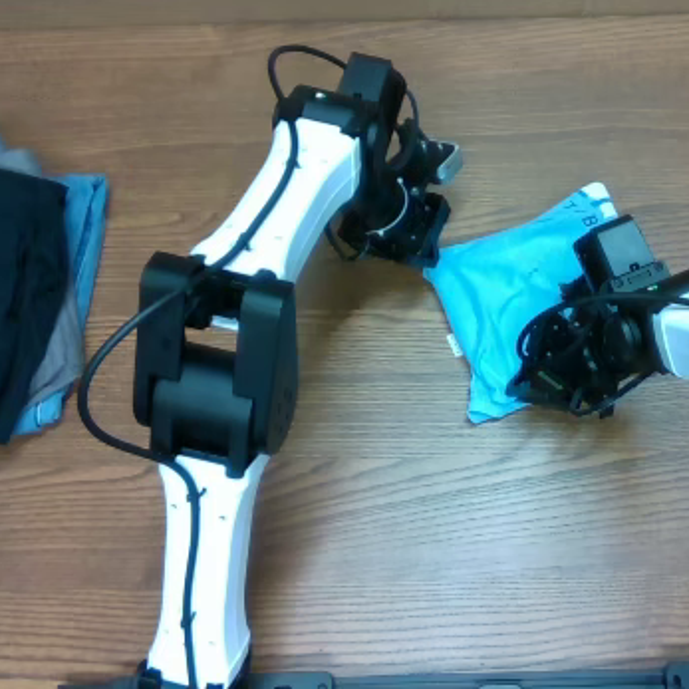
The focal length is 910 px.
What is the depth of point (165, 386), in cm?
57.8
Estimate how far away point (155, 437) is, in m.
0.589
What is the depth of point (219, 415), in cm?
57.6
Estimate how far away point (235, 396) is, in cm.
57.5
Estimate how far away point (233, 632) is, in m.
0.677
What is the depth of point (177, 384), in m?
0.578
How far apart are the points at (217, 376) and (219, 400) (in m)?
0.016
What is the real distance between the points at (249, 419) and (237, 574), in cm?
15.6
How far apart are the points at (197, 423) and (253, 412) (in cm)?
3.7
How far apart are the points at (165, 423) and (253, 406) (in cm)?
6.1
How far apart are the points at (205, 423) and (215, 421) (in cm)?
0.7
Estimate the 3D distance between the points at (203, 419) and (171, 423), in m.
0.024
